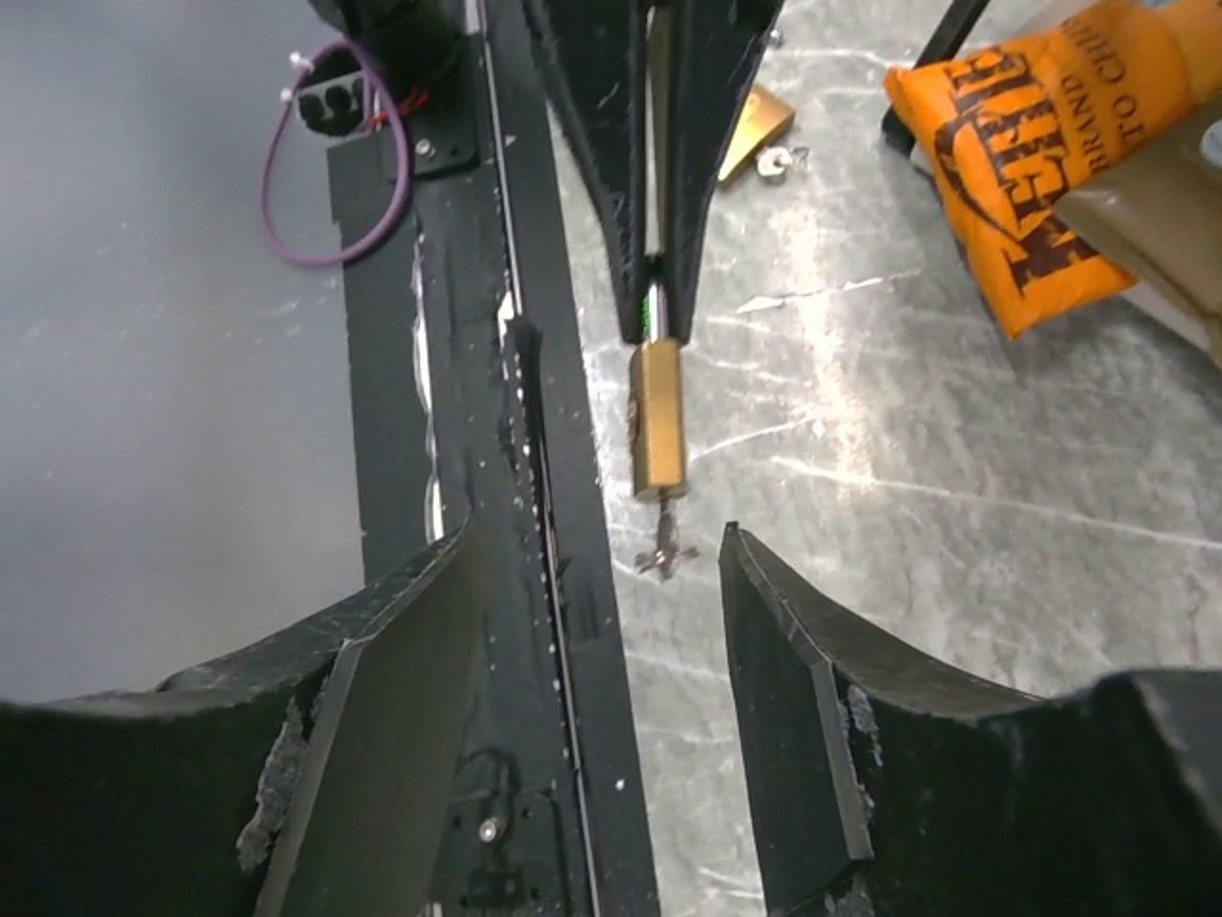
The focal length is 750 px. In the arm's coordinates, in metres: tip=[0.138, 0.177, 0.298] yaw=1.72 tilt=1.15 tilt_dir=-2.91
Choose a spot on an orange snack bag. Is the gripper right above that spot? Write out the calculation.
Orange snack bag: pixel (1016, 123)
Spot straight below the gripper: (712, 620)
Error right in the image ≈ 0.174 m
Error up in the image ≈ 0.251 m
Image right, in the arm's axes = (cos(yaw), sin(yaw)) = (cos(1.72), sin(1.72)) = (-0.149, 0.989)
Image up, in the arm's axes = (-sin(yaw), cos(yaw)) = (-0.989, -0.149)
Move = error right · image right + error up · image up = 0.174 · (-0.149, 0.989) + 0.251 · (-0.989, -0.149) = (-0.274, 0.135) m
New position = tip + move = (0.138, 0.177) + (-0.274, 0.135) = (-0.136, 0.312) m
Length of the move = √((-0.274)² + 0.135²) = 0.305 m
Lined up (within 0.02 m)? 0.305 ≥ 0.02, so no
